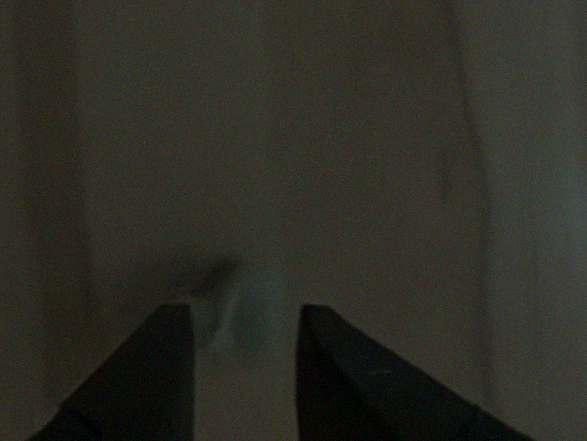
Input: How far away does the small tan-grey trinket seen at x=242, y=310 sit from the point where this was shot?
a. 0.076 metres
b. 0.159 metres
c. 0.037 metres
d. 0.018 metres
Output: b
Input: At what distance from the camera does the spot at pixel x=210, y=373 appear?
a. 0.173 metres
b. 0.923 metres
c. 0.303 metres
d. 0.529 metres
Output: a
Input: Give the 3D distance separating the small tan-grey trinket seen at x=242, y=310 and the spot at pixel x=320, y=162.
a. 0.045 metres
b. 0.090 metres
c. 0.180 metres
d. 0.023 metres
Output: a
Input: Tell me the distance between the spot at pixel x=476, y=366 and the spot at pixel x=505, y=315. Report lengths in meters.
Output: 0.015 metres
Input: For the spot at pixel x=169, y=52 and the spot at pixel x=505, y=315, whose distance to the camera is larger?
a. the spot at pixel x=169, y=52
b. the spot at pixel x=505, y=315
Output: b
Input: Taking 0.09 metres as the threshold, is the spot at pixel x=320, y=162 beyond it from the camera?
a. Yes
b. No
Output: a
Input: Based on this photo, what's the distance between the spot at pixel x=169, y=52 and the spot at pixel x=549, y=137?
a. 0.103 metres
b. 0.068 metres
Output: a
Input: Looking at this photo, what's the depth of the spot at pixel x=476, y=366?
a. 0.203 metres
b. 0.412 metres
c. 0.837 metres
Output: a
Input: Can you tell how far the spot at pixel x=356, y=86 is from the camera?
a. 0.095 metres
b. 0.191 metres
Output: b
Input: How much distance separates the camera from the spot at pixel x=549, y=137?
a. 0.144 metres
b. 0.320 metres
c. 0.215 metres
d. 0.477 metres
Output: c
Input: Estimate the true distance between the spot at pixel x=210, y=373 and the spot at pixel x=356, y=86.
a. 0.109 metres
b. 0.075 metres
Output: b
